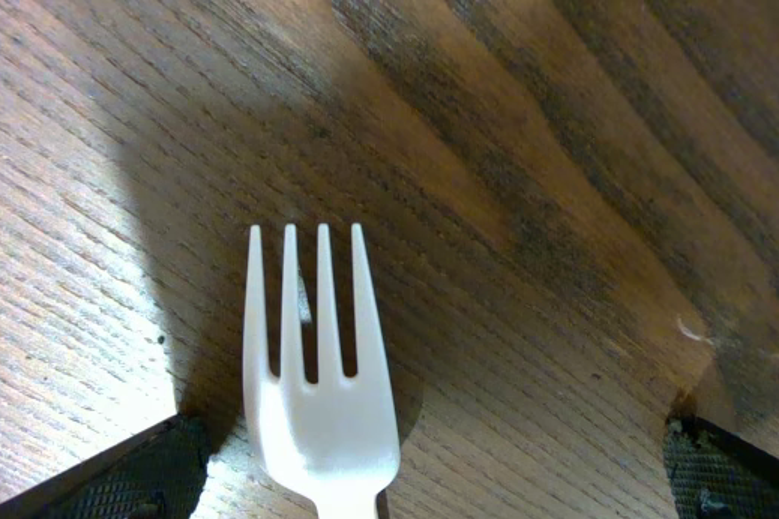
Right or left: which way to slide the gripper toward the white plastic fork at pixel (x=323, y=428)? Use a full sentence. Aligning the TCP with the white plastic fork at pixel (x=323, y=428) requires a shift to the left.
